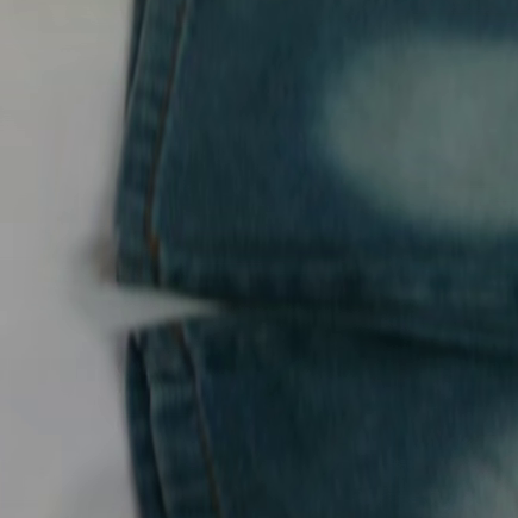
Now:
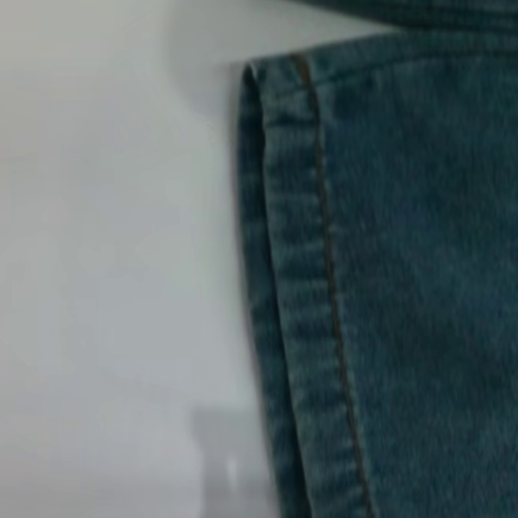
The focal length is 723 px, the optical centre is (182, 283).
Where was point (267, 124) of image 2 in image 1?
[151, 381]
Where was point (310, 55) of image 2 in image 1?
[183, 325]
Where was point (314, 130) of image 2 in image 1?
[192, 384]
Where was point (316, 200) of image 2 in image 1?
[197, 445]
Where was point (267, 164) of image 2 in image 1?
[153, 414]
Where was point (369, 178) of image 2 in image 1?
[241, 425]
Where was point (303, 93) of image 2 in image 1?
[179, 355]
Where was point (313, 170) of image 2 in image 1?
[193, 418]
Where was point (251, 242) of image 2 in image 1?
[143, 488]
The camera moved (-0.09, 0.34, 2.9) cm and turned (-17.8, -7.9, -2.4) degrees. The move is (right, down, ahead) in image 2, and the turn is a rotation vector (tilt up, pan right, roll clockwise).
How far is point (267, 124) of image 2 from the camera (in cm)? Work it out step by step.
Match in image 1: (151, 381)
Lens distortion: small
Corrected for the turn = (151, 381) rotated by (17.8, 7.9, 2.4) degrees = (252, 155)
Shift in y = 155 - 124 = 31 px
Pixels from centre = 155 - 283 = -128 px
Depth = (focal length × move down - pixels from centre × move ahead) / shift = (723 × 0.34 - (-128) × 2.9) / 31 = (245.82 - (-371.2)) / 31 = 617.02 / 31 = 19.9 cm
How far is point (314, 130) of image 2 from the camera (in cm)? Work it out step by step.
Match in image 1: (192, 384)
Lens distortion: small
Corrected for the turn = (192, 384) rotated by (17.8, 7.9, 2.4) degrees = (294, 160)
Shift in y = 160 - 130 = 30 px
Pixels from centre = 160 - 283 = -123 px
Depth = (focal length × move down - pixels from centre × move ahead) / shift = (723 × 0.34 - (-123) × 2.9) / 30 = (245.82 - (-356.7)) / 30 = 602.52 / 30 = 20.1 cm
